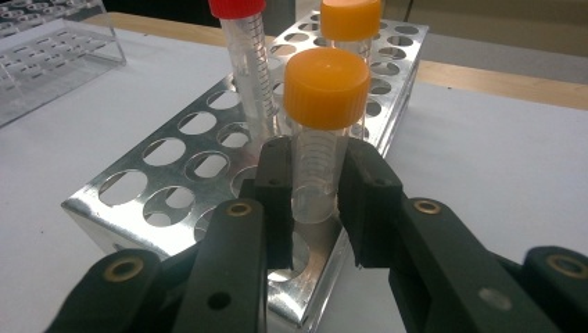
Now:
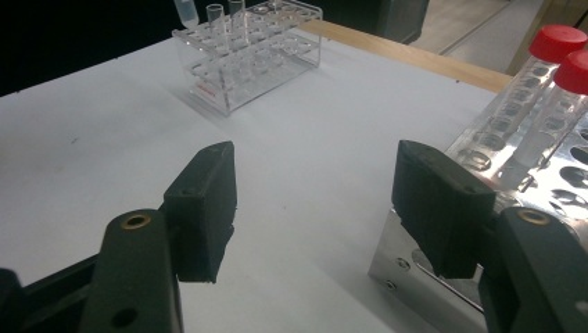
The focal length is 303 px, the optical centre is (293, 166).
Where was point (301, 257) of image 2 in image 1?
[50, 288]
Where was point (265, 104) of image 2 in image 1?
[48, 114]
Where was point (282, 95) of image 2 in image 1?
[73, 100]
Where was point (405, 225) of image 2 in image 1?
on the gripper
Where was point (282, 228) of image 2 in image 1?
[32, 258]
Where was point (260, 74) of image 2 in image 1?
[33, 79]
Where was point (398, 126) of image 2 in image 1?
hidden
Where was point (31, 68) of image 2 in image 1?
out of view
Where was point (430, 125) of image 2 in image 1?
hidden
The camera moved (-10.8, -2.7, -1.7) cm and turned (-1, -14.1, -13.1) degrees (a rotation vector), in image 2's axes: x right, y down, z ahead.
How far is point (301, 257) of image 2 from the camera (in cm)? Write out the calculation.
Same point in image 1: (50, 288)
Lens distortion: small
Without the rotation = (50, 288) rotated by (1, 14.1, 13.1) degrees = (138, 223)
Parallax in x = 138 - 301 = -163 px
Pixels from centre = 138 - 293 = -155 px
Depth = (focal length * move right - pixels from centre * move ahead) / parallax = (303 * (-10.8) - (-155) * (-1.7)) / (-163) = (-3272.4 - 263.5) / (-163) = -3535.9 / (-163) = 21.7 cm
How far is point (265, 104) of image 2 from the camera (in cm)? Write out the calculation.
Same point in image 1: (48, 114)
Lens distortion: small
Without the rotation = (48, 114) rotated by (1, 14.1, 13.1) degrees = (167, 77)
Parallax in x = 167 - 265 = -98 px
Pixels from centre = 167 - 293 = -126 px
Depth = (focal length * move right - pixels from centre * move ahead) / parallax = (303 * (-10.8) - (-126) * (-1.7)) / (-98) = (-3272.4 - 214.2) / (-98) = -3486.6 / (-98) = 35.6 cm
